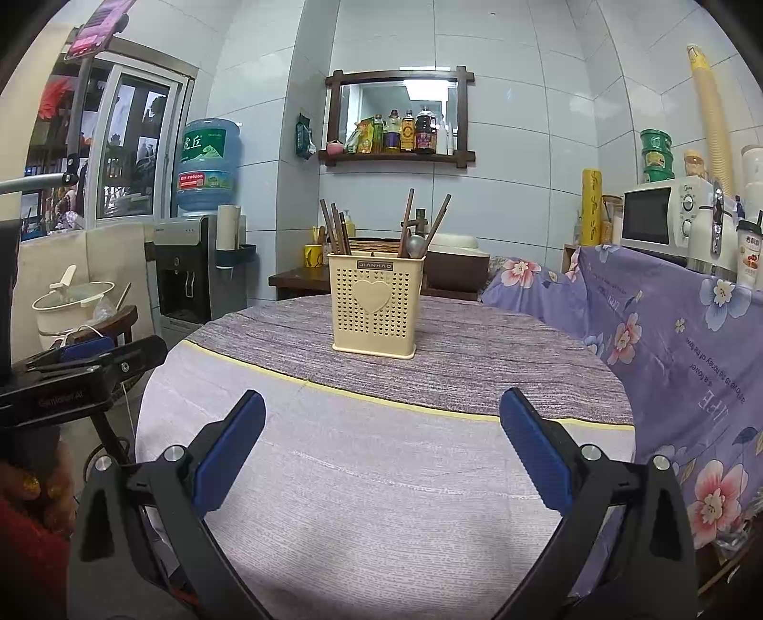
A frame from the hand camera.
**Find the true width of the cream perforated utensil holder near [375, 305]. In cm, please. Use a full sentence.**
In reality, the cream perforated utensil holder near [375, 305] is 13.1 cm wide.

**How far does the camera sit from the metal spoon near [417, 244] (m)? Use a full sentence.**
The camera is separated from the metal spoon near [417, 244] by 0.448 m.

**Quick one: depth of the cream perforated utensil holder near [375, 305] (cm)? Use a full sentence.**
Looking through the camera, the cream perforated utensil holder near [375, 305] is about 43.2 cm away.

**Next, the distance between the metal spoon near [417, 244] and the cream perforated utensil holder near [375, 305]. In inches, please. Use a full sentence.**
The cream perforated utensil holder near [375, 305] lies at a distance from the metal spoon near [417, 244] of about 4.6 in.

